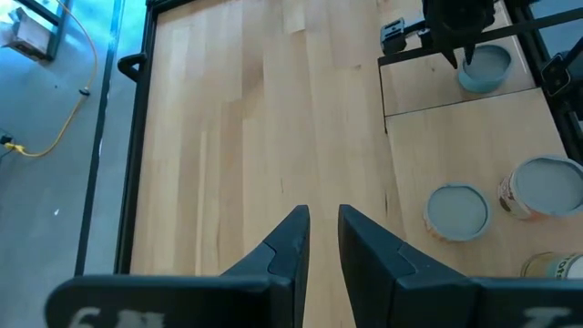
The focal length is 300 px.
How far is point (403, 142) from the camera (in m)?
0.417
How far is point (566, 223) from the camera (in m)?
0.333
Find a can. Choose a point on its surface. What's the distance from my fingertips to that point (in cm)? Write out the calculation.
Where the fingertips would meet: at (321, 218), depth: about 11.0 cm
Can: at (541, 188), depth: about 30.4 cm
Ahead = object depth - fingertip depth = 30.4 - 11.0 = 19.4 cm
Right of the fingertips: about 24.8 cm
Down from the fingertips: about 0.3 cm
Total distance = sqrt(ahead^2 + right^2 + down^2) = sqrt(19.4^2 + 24.8^2 + 0.3^2) = 31.5 cm
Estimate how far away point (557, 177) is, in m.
0.303
